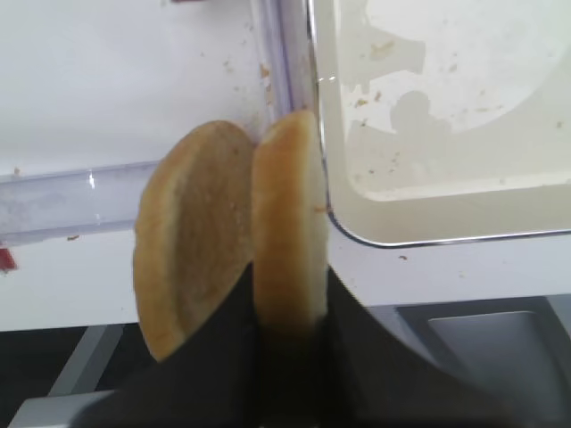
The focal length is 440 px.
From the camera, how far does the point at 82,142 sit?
0.207m

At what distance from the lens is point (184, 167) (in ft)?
0.443

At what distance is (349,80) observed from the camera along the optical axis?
0.604ft

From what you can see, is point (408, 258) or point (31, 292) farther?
point (31, 292)

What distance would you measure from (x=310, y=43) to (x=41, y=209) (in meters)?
0.161

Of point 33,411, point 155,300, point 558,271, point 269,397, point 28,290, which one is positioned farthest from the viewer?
point 33,411

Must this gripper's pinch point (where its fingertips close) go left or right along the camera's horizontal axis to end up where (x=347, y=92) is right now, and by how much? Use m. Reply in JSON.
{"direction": "right", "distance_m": 0.025}

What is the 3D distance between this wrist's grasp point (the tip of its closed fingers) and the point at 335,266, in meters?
0.120

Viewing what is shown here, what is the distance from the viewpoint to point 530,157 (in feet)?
0.648

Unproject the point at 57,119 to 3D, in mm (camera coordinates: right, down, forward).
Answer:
(-105, -34, 202)

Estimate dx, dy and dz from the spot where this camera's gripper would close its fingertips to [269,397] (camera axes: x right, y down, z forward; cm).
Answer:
(-0.4, 1.3, -3.4)

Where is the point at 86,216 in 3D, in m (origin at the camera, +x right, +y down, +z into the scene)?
(-0.104, 0.012, 0.228)

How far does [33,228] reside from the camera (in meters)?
0.234

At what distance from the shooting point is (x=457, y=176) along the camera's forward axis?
0.204 metres

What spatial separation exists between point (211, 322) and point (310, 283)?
0.021 m

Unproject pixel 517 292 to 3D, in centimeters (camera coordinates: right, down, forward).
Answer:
(12.6, 5.4, 24.0)

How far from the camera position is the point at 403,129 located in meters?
0.194

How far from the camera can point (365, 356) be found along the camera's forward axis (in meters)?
0.072

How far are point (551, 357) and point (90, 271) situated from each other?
0.399 m

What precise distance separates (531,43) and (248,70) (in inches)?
4.46

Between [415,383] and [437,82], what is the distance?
5.82 inches

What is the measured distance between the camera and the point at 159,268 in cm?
12.6

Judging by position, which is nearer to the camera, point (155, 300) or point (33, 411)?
point (155, 300)

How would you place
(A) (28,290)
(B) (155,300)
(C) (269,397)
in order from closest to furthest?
1. (C) (269,397)
2. (B) (155,300)
3. (A) (28,290)

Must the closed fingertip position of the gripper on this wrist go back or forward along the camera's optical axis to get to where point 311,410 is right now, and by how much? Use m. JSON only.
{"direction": "back", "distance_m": 0.034}

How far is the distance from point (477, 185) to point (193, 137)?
13.5 centimetres

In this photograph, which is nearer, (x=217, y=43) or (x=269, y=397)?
(x=269, y=397)
